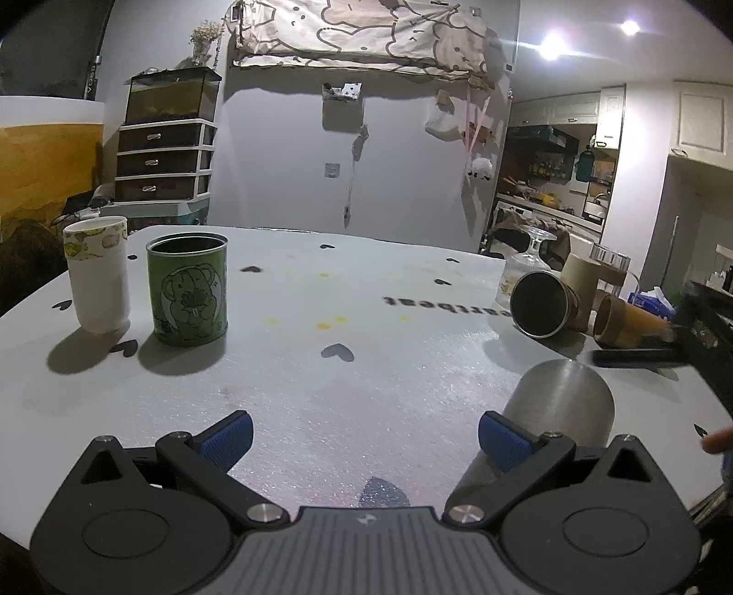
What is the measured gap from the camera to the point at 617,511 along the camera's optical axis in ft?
0.160

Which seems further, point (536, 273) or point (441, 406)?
point (536, 273)

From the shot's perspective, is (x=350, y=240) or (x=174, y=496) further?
(x=350, y=240)

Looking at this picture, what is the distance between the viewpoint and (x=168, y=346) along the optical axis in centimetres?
26.4

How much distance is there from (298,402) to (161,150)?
1.102 metres

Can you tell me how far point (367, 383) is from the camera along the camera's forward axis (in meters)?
0.267

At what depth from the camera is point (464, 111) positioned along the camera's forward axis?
1097mm

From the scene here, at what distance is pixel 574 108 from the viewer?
1.898 m

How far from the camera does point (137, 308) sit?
310mm

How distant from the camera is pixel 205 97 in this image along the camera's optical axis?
0.864m

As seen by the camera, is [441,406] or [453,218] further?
[453,218]

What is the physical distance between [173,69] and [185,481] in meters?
1.313

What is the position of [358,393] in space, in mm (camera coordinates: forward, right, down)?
(254, -6, 45)

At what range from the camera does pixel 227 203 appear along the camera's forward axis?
1.194 metres

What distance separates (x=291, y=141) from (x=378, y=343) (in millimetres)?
1115

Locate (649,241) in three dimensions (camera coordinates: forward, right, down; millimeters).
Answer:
(1364, 1586, -517)

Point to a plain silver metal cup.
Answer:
(561, 403)

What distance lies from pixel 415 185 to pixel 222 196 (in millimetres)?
759
